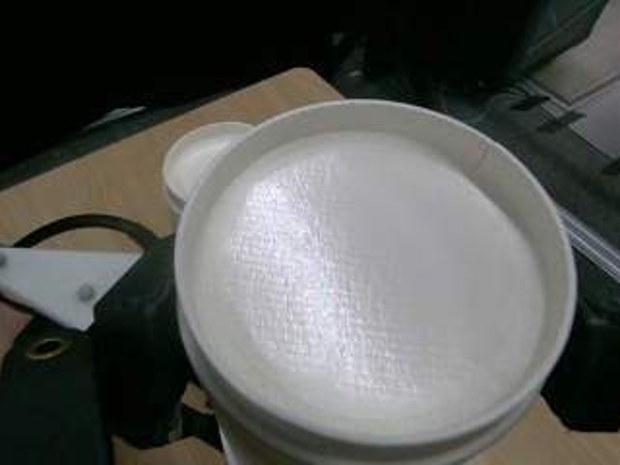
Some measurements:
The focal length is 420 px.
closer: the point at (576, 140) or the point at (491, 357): The point at (491, 357).
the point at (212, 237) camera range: 79 mm.
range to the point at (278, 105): 612 mm.
